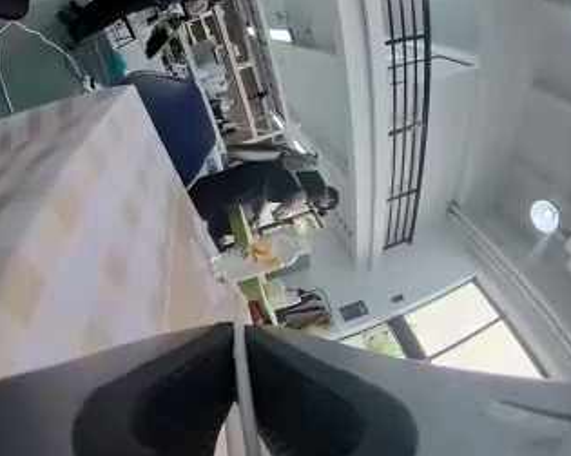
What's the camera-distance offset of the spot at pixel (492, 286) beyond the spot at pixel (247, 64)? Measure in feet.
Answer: roughly 6.0 feet
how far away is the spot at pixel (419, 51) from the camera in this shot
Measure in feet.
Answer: roughly 9.8 feet
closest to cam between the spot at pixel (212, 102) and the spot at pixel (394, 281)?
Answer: the spot at pixel (212, 102)
